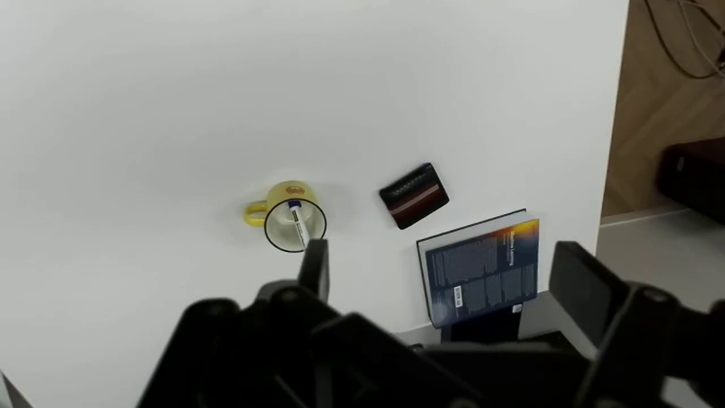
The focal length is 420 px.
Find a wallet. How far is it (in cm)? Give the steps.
Location: (414, 196)
Edges: (389, 211), (440, 181)
Size in the image = sqrt((440 - 389)^2 + (211 - 181)^2) = 59 px
Actual size: about 10.6 cm
Depth = focal length * actual size / size in the image = 420 * 10.6 / 59 = 75.5 cm
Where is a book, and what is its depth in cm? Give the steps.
Location: (479, 258)
Edges: (424, 283), (538, 254)
Size in the image = sqrt((538 - 424)^2 + (283 - 254)^2) = 118 px
Actual size: about 24.7 cm
Depth = focal length * actual size / size in the image = 420 * 24.7 / 118 = 87.9 cm
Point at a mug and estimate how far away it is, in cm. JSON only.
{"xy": [280, 230], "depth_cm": 69.1}
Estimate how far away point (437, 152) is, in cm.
73.8
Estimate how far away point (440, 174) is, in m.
0.76
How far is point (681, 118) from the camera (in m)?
1.86
